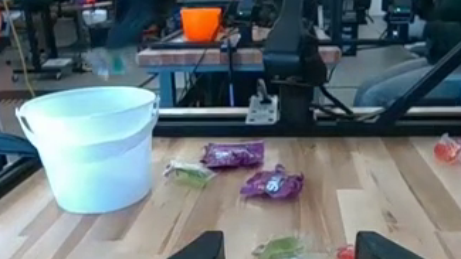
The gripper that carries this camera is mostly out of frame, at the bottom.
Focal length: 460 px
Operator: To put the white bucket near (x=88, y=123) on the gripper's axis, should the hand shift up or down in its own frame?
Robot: Down.
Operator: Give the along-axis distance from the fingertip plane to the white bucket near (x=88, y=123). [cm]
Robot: 35.5 centimeters.
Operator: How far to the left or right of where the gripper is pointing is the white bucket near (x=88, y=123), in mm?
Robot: Left 178 millimeters.
